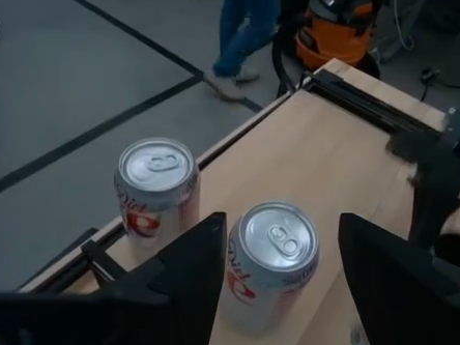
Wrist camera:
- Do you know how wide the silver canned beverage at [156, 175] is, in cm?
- 6.1cm
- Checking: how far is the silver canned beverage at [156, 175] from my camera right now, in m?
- 0.241m
